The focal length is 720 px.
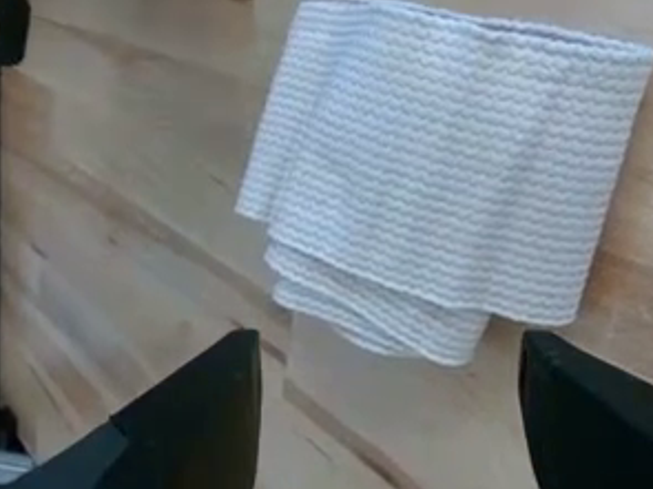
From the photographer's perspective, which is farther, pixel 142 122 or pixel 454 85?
pixel 142 122

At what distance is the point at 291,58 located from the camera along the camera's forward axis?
239 millimetres

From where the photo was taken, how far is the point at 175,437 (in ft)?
0.234

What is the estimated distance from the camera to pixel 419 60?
0.612ft

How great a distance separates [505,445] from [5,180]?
1.625 ft

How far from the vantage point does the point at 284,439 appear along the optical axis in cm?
32.0

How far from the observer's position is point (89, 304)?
1.553 feet

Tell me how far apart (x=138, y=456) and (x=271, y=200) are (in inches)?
6.76

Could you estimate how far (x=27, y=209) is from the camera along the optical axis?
55.0 cm

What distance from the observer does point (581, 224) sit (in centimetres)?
18.3

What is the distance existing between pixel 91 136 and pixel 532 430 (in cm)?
40.0

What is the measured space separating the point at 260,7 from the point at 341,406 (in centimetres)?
16.9

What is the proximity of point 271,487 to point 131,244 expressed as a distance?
0.549ft

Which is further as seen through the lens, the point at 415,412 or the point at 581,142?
the point at 415,412

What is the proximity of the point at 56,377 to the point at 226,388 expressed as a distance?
50.1 centimetres

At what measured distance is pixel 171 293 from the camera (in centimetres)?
38.6

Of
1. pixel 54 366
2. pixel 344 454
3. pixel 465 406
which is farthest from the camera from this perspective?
pixel 54 366

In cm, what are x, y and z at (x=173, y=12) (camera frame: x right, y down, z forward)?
(-7.6, -11.6, 35.5)

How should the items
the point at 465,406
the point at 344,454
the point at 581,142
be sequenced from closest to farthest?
the point at 581,142, the point at 465,406, the point at 344,454

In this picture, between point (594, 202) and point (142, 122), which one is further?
point (142, 122)

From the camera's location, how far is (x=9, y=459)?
60.5 centimetres

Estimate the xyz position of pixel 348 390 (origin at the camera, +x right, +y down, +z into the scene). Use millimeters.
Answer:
(9, 57, 282)

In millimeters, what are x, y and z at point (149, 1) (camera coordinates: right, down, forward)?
(-93, -128, 373)
